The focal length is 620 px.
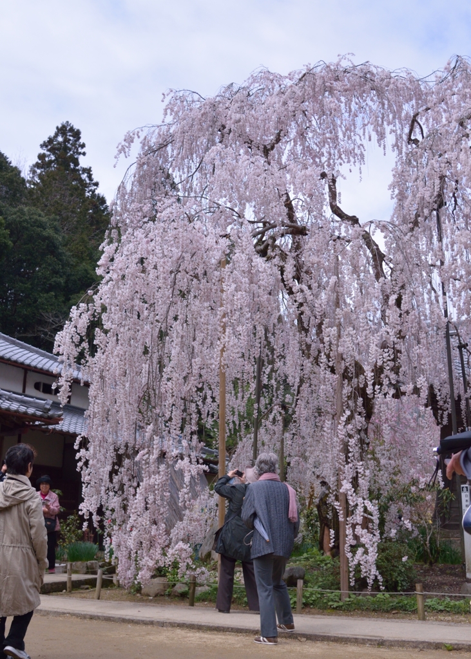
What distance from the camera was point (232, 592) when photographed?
7.38 metres

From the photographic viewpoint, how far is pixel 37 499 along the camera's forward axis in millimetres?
4301

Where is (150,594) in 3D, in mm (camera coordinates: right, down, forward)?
(-1117, 3492, 8188)

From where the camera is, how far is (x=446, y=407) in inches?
437

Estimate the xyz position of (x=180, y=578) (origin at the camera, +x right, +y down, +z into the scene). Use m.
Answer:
(-0.73, 3.27, 8.16)

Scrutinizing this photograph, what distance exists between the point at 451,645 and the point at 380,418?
377 centimetres

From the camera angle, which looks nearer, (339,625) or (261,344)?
(339,625)

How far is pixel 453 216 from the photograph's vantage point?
913cm

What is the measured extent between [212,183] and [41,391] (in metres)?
9.96

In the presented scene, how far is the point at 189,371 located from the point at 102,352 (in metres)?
1.28

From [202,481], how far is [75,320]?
12060 millimetres

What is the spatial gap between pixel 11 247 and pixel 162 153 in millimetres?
17358

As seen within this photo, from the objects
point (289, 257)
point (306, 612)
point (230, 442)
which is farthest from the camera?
point (230, 442)

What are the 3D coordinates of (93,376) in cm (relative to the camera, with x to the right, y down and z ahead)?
(-186, 62, 815)

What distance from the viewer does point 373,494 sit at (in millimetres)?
8758

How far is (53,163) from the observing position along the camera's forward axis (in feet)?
118

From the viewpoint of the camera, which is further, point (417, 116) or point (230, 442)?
point (230, 442)

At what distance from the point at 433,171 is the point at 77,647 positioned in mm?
7413

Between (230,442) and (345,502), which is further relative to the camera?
(230,442)

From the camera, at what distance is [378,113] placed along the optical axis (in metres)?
9.70

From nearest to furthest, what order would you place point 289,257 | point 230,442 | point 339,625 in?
1. point 339,625
2. point 289,257
3. point 230,442

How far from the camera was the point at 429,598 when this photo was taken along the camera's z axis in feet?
24.4

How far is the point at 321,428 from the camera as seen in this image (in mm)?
9078
